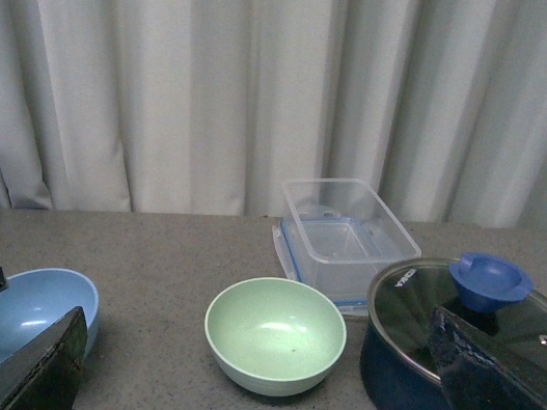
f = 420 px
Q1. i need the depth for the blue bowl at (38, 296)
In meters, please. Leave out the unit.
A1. 0.43

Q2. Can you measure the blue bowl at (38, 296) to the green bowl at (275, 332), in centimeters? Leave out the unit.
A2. 25

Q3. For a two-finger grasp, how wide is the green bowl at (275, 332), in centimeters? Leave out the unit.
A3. 13

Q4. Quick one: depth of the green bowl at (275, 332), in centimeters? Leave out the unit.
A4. 44

